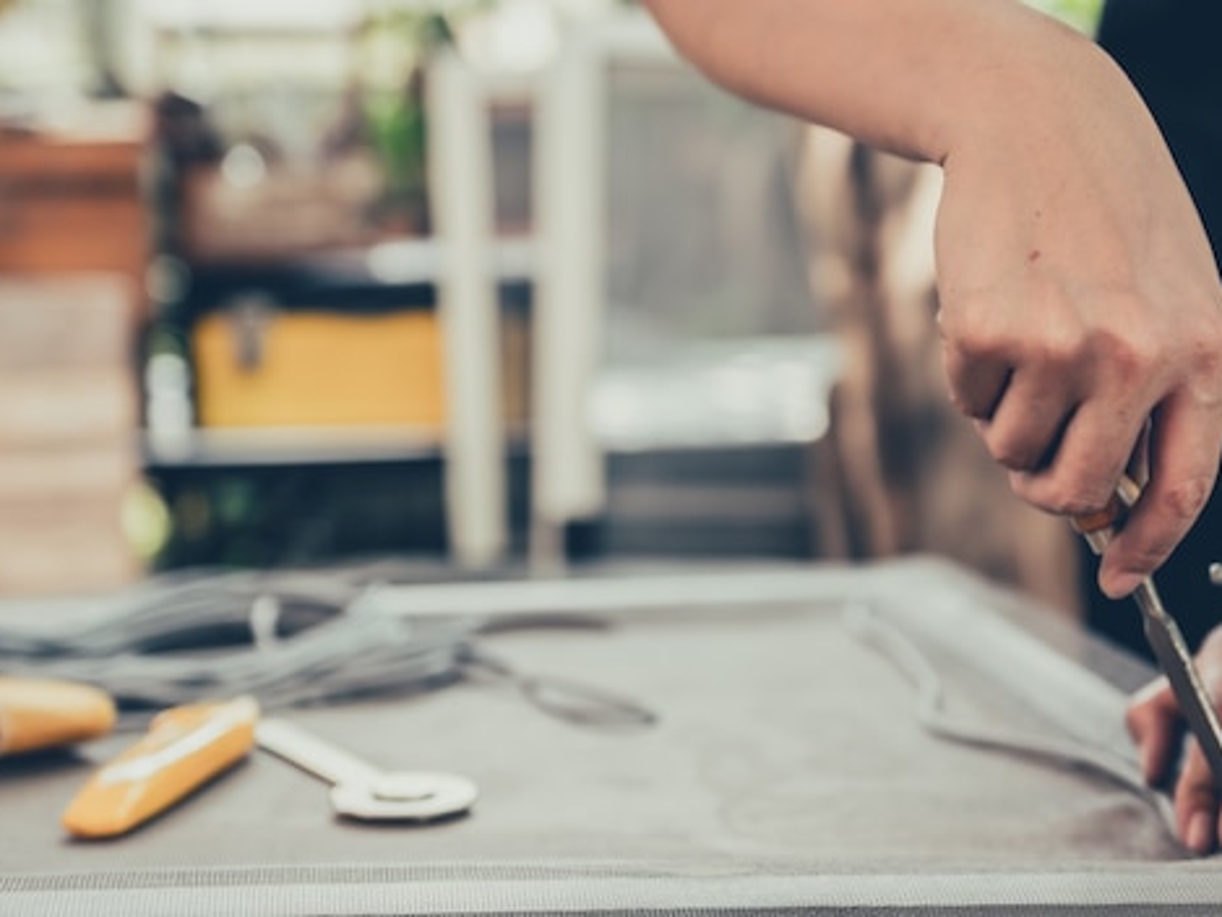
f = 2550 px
Verify: the surface at column 1087, row 457 has smaller depth from the camera than the orange handled tool near column 162, row 767. Reply YES or NO.
=> YES
If I'm looking through this camera, how far away is the surface at column 199, row 686 in cm?
=> I'd say 110.3 cm.
What's the distance to the surface at column 1072, row 178 from the camera position in cm?
=> 76.2 cm or so.
If you measured straight from the orange handled tool near column 162, row 767 to the surface at column 1087, row 457 with a ruler, what would you get in cm?
=> I get 36.8 cm.
